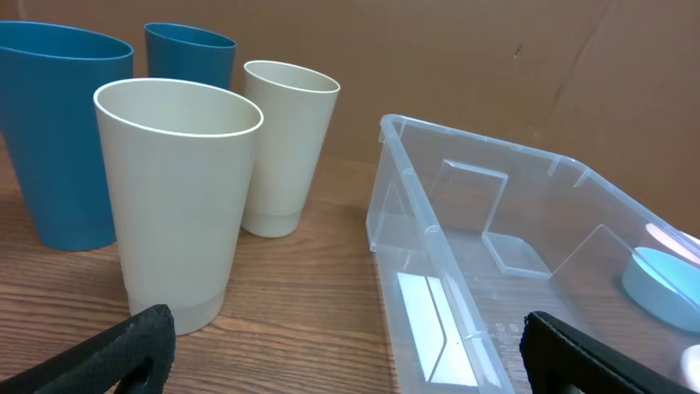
1. left or right of the gripper, the container @ (506, 233)?
Right.
2. left or right of the gripper, the blue cup @ (61, 60)?
Left.
3. In the direction the gripper is pointing, how far off is the container @ (506, 233) in m?
0.348 metres.
4. what is distance of the blue cup @ (61, 60) to the camera
Use m.
0.221 metres.
